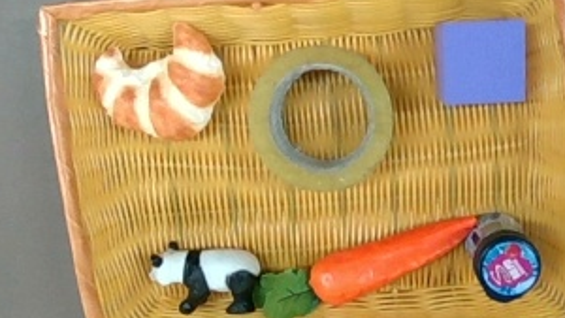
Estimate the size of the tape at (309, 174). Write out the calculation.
Actual span ≈ 10.9 cm
Edges: (249, 119), (392, 119)
Span in pixels = 392 - 249 = 143 px
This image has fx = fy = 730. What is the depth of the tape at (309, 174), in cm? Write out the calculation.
Depth = focal length · actual span / span in pixels = 730 · 10.9 / 143 = 55.6 cm
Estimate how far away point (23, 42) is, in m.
0.603
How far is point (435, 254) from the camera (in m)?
0.595
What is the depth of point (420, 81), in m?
0.602
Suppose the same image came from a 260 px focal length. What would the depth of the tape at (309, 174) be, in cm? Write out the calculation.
Depth = focal length · actual span / span in pixels = 260 · 10.9 / 143 = 19.8 cm
